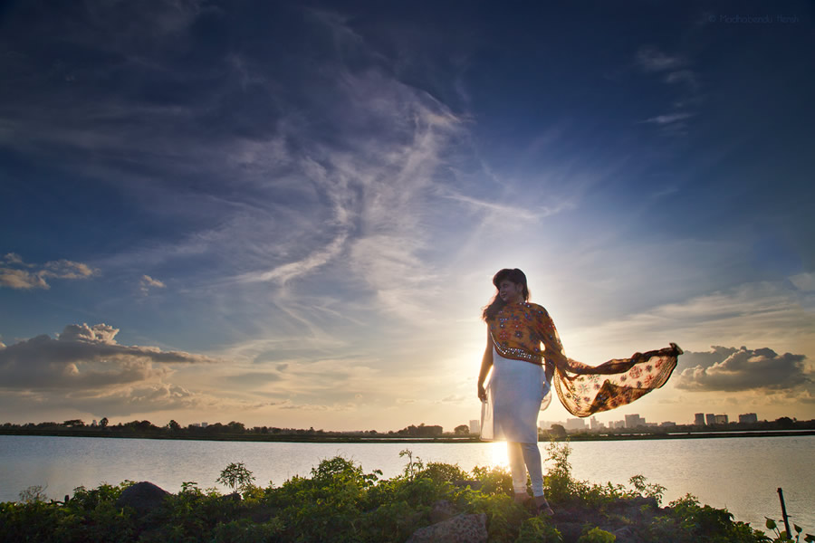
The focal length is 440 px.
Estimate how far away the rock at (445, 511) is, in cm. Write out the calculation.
Endpoints: (430, 518), (457, 509)
Real span ≈ 31.4 cm
Span in pixels = √((457 - 430)² + (518 - 509)²) = 28 px
Depth = focal length · real span / span in pixels = 440 · 31.4 / 28 = 493.4 cm
